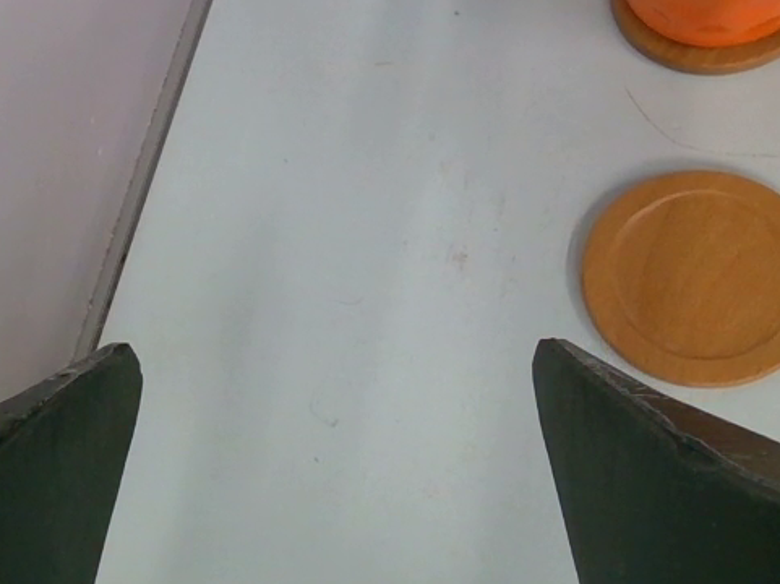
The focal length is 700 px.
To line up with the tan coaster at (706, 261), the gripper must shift right.
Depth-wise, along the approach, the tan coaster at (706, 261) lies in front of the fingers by 4 inches.
